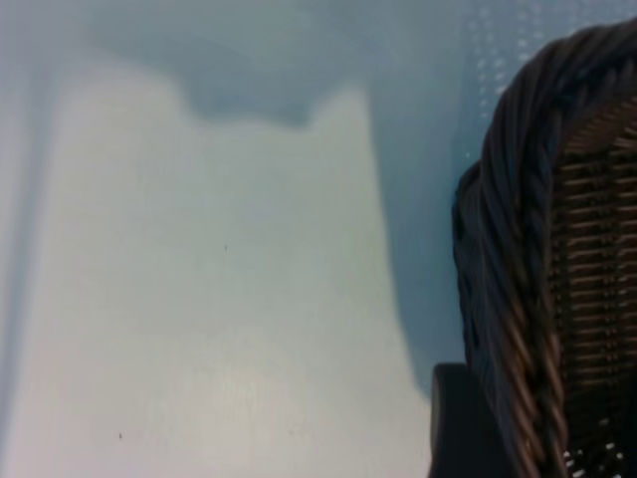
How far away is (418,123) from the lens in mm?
191

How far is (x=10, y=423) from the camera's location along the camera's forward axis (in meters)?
0.192

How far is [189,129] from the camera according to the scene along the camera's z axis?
0.185 m

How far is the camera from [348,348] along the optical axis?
0.209m

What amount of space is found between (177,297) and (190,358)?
2.5 centimetres

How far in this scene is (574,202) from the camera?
205 mm

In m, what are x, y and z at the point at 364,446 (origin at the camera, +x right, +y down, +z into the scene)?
(0.017, 0.094, 0.221)

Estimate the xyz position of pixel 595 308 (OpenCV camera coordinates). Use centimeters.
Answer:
(11.3, 3.4, 21.6)

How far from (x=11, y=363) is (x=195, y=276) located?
72 millimetres

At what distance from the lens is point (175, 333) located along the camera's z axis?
19.7cm

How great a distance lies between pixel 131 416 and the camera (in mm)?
202

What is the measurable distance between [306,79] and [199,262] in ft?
0.256

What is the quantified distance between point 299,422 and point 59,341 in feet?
0.321

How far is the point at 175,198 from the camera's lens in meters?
0.188

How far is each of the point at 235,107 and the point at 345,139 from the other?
42 mm

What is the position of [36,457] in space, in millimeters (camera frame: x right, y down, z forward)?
(-111, 89, 199)

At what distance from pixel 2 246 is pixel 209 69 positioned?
0.309 ft

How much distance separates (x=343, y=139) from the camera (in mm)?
191
